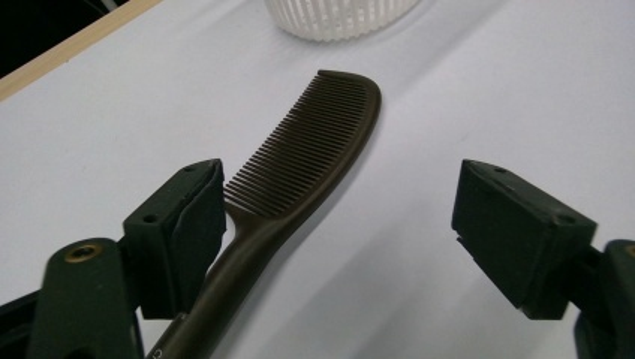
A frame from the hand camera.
Of the two, the comb located at column 315, row 142 and point column 340, row 328, the one nearest the camera is point column 340, row 328.
The segment joining point column 497, row 30 and the comb located at column 315, row 142 has a length of 12.7cm.
The distance from the camera to point column 512, row 326 is 11.2cm.
Taking depth into account, point column 593, row 160 and point column 337, row 121 are 11.5cm apart.
Point column 337, row 121 lies at roughly 17.4cm from the camera.
Point column 114, row 165 and point column 593, row 160 differ in depth, and the closer of them is point column 593, row 160.
Along the camera's viewing axis, point column 497, row 30 is 18.7cm out.
Point column 548, row 343 is at a depth of 10.7cm.
